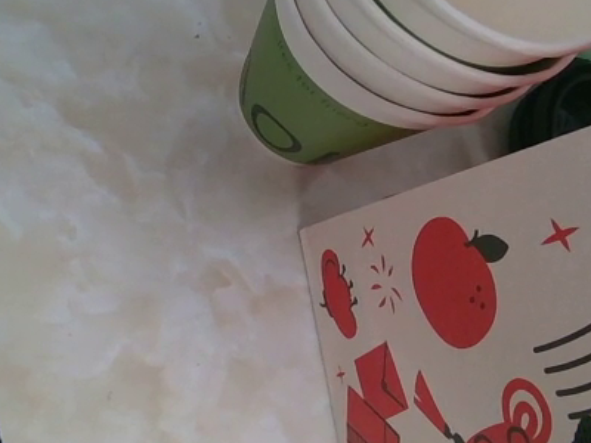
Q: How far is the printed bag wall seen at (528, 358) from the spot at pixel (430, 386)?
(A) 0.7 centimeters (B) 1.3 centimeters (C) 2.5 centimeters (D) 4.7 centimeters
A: D
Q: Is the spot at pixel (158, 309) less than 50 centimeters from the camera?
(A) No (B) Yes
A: B
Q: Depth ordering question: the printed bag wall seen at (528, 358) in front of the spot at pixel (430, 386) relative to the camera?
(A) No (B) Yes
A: B
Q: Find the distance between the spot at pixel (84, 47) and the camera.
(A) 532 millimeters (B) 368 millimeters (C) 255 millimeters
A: C
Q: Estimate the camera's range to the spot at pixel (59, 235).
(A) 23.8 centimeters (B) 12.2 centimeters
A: A
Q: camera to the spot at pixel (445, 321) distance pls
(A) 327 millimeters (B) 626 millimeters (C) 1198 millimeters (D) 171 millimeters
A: D
